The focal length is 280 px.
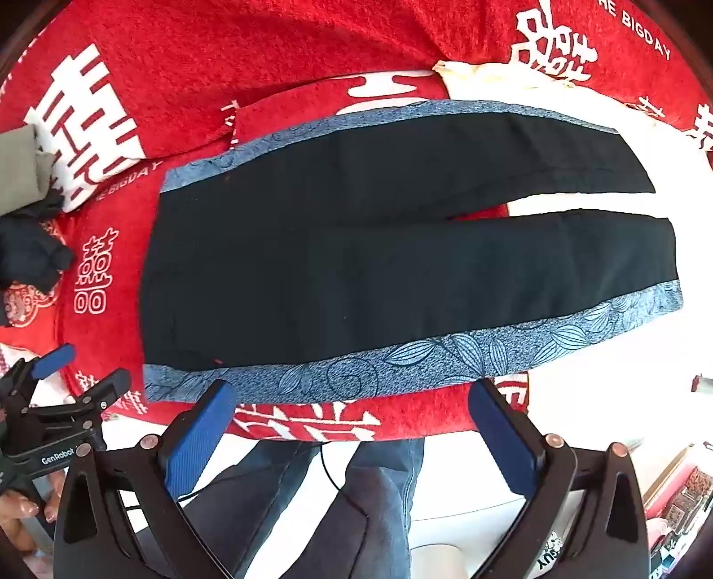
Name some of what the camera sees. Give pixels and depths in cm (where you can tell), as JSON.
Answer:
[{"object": "thin black cable", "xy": [330, 473]}, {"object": "pants", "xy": [357, 256], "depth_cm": 24.7}]

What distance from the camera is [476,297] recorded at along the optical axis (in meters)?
0.24

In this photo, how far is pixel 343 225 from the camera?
0.28 meters

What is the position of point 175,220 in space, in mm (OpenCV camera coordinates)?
(-265, -105, 338)

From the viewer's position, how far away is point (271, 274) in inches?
10.59

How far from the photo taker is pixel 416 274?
24.3cm

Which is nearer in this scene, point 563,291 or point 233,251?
point 563,291

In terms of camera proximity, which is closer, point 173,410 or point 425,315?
point 425,315

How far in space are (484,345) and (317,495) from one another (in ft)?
2.91

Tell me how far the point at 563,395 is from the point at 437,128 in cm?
35.0

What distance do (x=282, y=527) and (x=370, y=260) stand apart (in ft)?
3.70

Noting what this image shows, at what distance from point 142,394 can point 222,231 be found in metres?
0.30

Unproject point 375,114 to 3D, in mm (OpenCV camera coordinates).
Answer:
(26, -231, 314)

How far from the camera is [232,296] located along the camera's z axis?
0.927 feet

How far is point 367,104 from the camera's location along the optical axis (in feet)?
1.09

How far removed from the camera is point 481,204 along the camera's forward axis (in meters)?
0.26

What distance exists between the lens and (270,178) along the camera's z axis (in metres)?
0.32
